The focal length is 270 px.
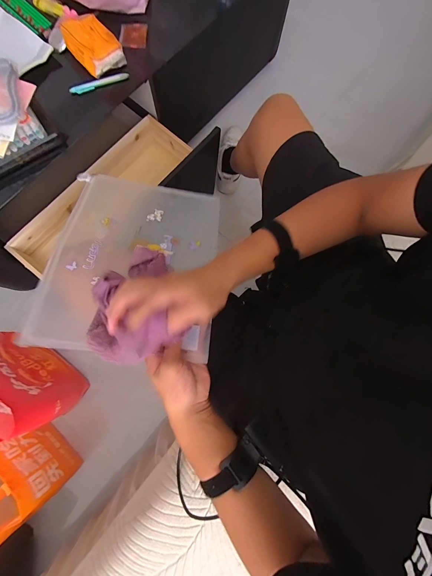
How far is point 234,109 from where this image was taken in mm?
1062

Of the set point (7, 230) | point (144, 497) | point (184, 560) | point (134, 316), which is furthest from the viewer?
point (7, 230)

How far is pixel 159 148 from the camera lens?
0.841 meters

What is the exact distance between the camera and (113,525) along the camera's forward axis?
0.502 meters

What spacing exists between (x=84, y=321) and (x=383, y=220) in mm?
416

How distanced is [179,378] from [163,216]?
0.938ft

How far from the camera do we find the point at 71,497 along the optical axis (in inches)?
38.68

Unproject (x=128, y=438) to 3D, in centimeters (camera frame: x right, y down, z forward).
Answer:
(-30.0, 51.5, 91.6)

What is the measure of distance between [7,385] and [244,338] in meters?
0.497

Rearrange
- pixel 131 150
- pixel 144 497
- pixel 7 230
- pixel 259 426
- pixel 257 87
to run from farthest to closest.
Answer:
pixel 257 87 → pixel 7 230 → pixel 131 150 → pixel 144 497 → pixel 259 426

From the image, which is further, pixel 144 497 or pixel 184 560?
pixel 144 497

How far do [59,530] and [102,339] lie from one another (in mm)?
966

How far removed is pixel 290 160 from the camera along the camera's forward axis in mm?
498

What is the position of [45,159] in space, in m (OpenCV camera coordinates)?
(-0.388, -0.292, 0.608)

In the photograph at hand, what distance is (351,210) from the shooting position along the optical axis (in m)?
0.341

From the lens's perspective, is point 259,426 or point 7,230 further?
point 7,230

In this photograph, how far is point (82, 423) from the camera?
855mm

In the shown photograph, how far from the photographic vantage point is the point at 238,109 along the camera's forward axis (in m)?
1.069

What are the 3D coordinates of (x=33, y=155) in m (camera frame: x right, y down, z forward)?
(-0.398, -0.288, 0.582)

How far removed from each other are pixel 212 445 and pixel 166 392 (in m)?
0.086

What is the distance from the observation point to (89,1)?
613 mm

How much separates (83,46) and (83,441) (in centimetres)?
105.2

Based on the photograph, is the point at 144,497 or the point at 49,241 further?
the point at 49,241
